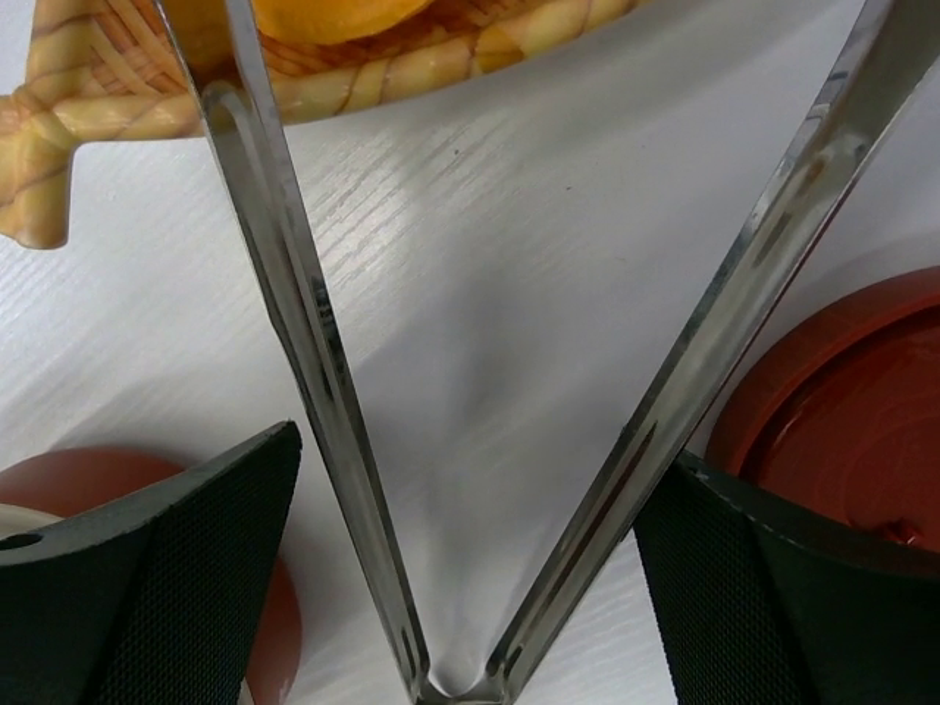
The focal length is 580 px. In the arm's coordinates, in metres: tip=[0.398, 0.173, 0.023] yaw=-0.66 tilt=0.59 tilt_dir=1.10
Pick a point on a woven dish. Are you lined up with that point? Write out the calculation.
Woven dish: pixel (103, 74)
Spot straight below the gripper: (459, 424)
Offset right in the picture ≈ -0.054 m
Offset up in the picture ≈ 0.080 m
Picture right, in the arm's axes = (cos(yaw), sin(yaw)) = (cos(-0.66), sin(-0.66)) = (0.790, -0.613)
Picture up, in the arm's axes = (-sin(yaw), cos(yaw)) = (0.613, 0.790)
Move = offset right × picture right + offset up × picture up = -0.054 × (0.790, -0.613) + 0.080 × (0.613, 0.790) = (0.006, 0.096) m
New position = tip + move = (0.398, 0.173) + (0.006, 0.096) = (0.404, 0.269) m
Length of the move = √(0.006² + 0.096²) = 0.096 m
Lined up (within 0.02 m)? 0.096 ≥ 0.02, so no
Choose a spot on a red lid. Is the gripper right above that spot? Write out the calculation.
Red lid: pixel (830, 425)
Spot straight below the gripper: (459, 424)
Offset right in the picture ≈ 0.089 m
Offset up in the picture ≈ 0.011 m
Picture right, in the arm's axes = (cos(yaw), sin(yaw)) = (cos(-0.66), sin(-0.66)) = (0.790, -0.613)
Picture up, in the arm's axes = (-sin(yaw), cos(yaw)) = (0.613, 0.790)
Move = offset right × picture right + offset up × picture up = 0.089 × (0.790, -0.613) + 0.011 × (0.613, 0.790) = (0.077, -0.046) m
New position = tip + move = (0.398, 0.173) + (0.077, -0.046) = (0.475, 0.127) m
Length of the move = √(0.077² + (-0.046)²) = 0.090 m
Lined up (within 0.02 m)? 0.090 ≥ 0.02, so no
